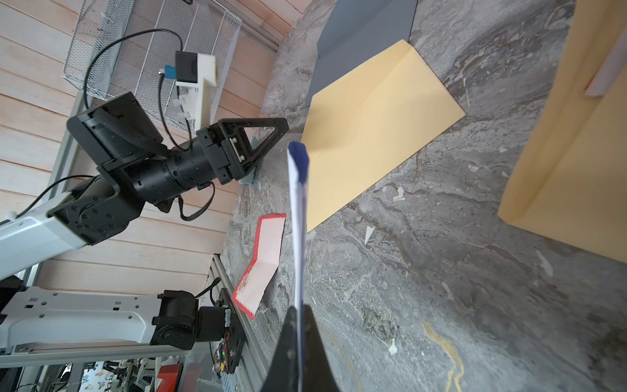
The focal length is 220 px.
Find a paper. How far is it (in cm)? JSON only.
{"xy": [388, 106], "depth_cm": 25.2}
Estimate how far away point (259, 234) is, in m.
0.477
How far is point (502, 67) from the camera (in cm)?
16.4
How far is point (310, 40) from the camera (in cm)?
51.2
